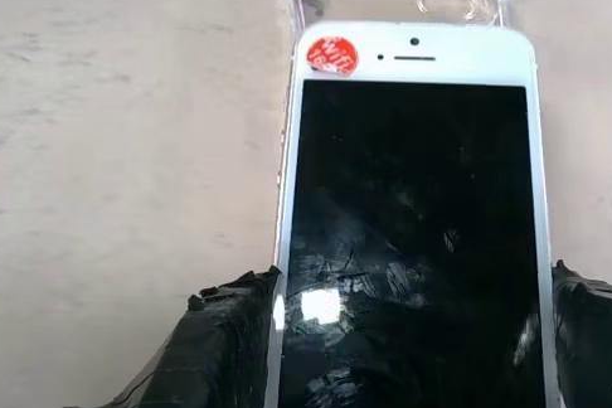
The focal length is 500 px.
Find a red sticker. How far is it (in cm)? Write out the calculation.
Pixel: (333, 54)
Endpoints: (308, 49), (356, 59)
Size in pixels = √((356 - 308)² + (59 - 49)²) = 49 px
Physical size ≈ 1.1 cm
Distance = focal length × physical size / size in pixels = 500 × 1.1 / 49 = 11.2 cm
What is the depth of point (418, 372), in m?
0.095
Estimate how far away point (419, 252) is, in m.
0.102
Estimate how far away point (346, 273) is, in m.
0.100
